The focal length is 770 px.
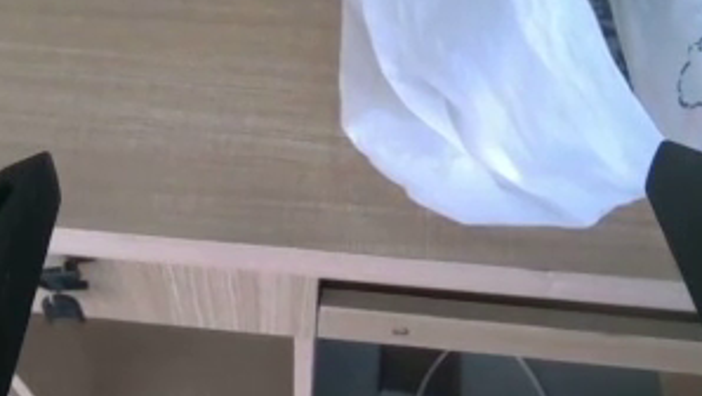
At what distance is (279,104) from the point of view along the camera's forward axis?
0.46m

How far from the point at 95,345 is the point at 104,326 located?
0.03m

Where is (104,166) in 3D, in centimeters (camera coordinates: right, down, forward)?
(-13.7, -1.7, 42.1)

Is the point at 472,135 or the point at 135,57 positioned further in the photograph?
the point at 135,57

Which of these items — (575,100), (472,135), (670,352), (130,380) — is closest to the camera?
(575,100)

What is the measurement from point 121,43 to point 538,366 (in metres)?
0.84

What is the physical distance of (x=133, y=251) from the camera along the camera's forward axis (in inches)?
15.97

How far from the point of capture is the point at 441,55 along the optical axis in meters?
0.37

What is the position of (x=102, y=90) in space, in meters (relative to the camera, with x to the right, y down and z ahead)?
(-0.148, -0.063, 0.452)

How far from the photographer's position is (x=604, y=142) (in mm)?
342

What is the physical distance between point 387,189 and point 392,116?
0.05m

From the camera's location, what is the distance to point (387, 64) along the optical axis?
0.40 meters

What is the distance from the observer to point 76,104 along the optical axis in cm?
44.4

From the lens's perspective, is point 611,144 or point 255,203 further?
point 255,203

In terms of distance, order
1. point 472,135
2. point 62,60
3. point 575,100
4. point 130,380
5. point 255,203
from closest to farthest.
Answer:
point 575,100
point 472,135
point 255,203
point 62,60
point 130,380

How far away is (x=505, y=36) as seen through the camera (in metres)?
0.34

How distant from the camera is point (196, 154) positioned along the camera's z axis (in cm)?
43.1

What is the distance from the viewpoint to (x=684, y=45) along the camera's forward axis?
426 millimetres

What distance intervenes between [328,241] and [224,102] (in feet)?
0.36

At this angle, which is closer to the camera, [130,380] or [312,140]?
[312,140]

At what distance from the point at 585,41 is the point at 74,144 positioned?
272 mm

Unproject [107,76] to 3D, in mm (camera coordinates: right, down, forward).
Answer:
(-148, -73, 458)

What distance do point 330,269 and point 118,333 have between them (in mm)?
635
